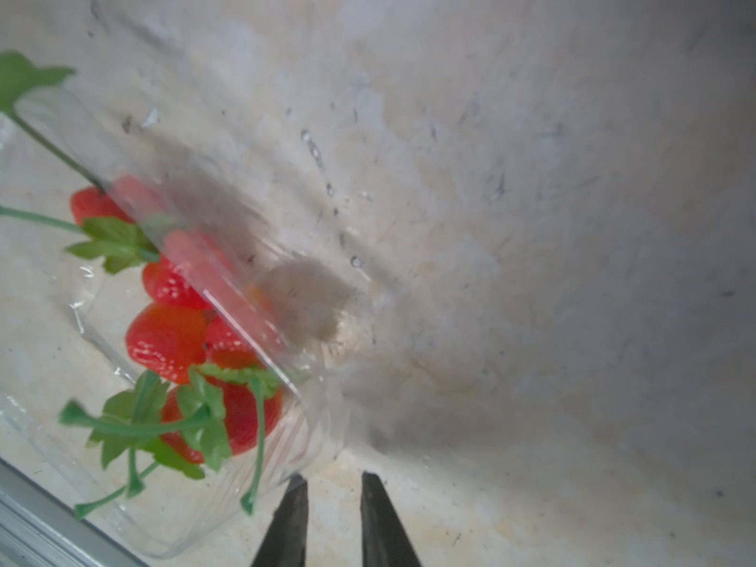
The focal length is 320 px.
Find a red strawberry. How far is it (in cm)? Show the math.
Position in the image: (167, 331)
Opposite edges: (126, 335), (203, 349)
Size in pixels = √((203 − 126)² + (349 − 335)²) = 78 px
True size ≈ 2.3 cm
Depth = focal length × true size / size in pixels = 320 × 2.3 / 78 = 9.4 cm
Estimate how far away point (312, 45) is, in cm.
7.1
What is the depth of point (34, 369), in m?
0.144
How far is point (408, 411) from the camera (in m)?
0.095
